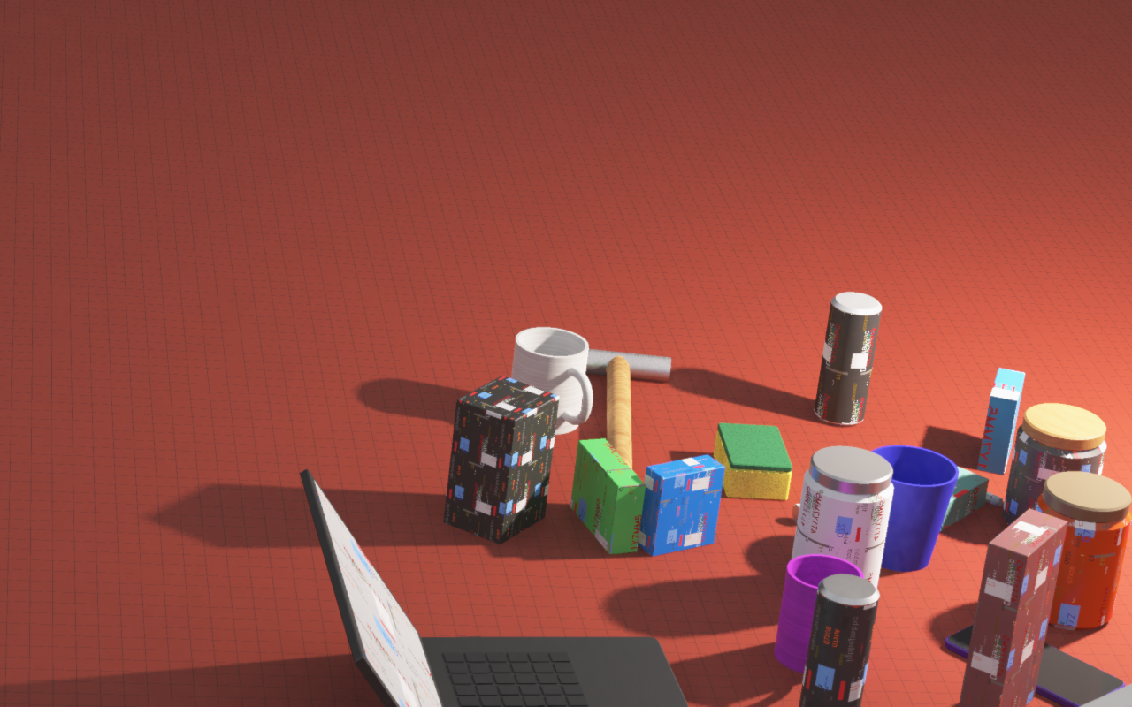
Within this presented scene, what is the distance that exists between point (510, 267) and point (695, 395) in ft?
1.194

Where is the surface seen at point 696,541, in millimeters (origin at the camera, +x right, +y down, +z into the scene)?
(125, 180, 3167)

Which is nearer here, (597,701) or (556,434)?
(597,701)

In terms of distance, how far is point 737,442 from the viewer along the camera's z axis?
3309mm

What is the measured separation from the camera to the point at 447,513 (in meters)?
3.153

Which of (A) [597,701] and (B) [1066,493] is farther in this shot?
(B) [1066,493]

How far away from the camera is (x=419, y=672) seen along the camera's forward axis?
109.82 inches

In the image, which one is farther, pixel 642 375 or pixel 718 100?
pixel 718 100

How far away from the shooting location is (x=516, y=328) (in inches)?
142.01

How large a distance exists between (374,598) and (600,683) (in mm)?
232

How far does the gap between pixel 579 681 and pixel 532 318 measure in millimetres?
823

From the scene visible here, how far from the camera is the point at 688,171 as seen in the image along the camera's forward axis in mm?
4116

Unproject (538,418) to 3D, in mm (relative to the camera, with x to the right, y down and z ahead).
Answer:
(-26, 61, 3116)

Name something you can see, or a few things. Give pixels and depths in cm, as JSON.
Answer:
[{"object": "sponge", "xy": [753, 461], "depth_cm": 327.1}, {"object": "box", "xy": [680, 505], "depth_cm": 313.6}]

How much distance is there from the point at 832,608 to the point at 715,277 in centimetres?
103.2

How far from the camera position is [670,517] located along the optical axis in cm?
313.5

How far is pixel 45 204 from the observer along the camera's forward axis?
3.782 m

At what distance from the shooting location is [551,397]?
3.134 m
